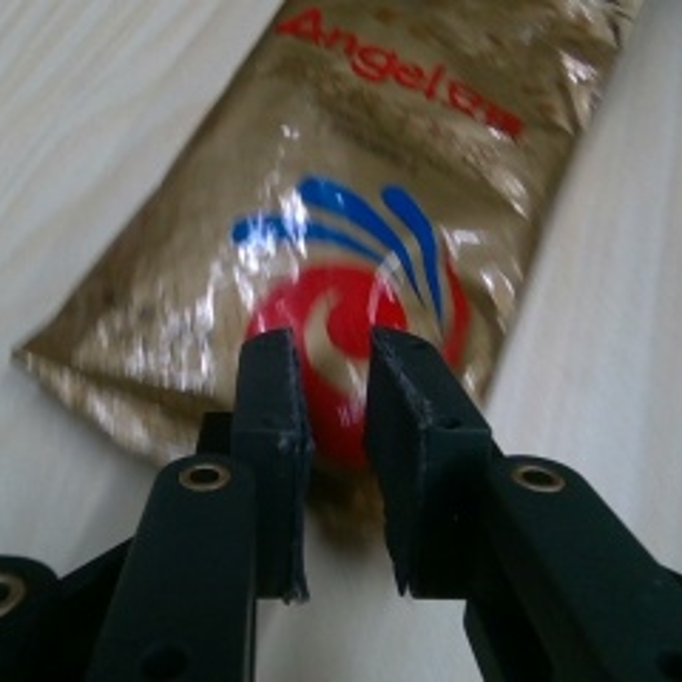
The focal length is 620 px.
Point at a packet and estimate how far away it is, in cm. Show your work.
Location: (342, 211)
Opposite edges: (220, 101), (508, 323)
Apparent span = sqrt((508 - 220)**2 + (323 - 101)**2) = 364 px
True span ~ 8.3 cm
Distance from the camera = focal length * true span / apparent span = 620 * 8.3 / 364 = 14.1 cm
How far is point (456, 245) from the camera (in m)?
0.133
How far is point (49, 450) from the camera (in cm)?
12.9
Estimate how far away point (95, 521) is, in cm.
12.3
